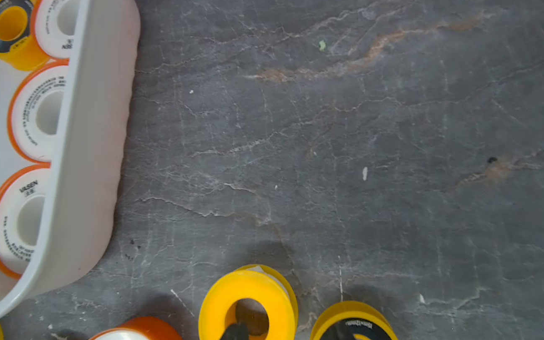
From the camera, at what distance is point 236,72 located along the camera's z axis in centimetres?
22.0

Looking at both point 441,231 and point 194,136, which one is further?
point 194,136

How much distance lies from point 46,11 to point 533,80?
35.7 cm

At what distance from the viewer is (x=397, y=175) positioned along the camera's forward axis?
187 mm

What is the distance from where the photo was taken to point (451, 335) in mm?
165

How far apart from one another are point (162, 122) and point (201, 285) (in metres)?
0.118

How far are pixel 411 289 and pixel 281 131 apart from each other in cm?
13.2

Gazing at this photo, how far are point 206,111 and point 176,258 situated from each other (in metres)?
0.103

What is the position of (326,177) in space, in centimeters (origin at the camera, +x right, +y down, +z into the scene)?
(3.9, 0.5, 19.5)

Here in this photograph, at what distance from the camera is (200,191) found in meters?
0.208

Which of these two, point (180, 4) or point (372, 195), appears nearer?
point (372, 195)

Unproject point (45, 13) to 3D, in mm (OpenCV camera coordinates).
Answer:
(-172, -111, 226)

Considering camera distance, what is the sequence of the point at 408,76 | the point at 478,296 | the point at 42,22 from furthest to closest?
the point at 42,22 > the point at 408,76 > the point at 478,296

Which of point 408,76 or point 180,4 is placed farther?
point 180,4

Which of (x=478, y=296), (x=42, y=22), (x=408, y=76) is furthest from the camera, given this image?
(x=42, y=22)

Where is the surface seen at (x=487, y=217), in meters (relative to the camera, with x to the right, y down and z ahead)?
(0.139, 0.028, 0.173)

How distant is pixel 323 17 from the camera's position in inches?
8.50

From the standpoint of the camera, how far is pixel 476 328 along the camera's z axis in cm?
16.4

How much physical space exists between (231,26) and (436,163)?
0.180m

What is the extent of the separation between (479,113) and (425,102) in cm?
3.5

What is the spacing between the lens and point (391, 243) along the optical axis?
0.180m

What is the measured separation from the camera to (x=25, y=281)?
0.480 feet

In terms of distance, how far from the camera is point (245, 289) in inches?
6.55
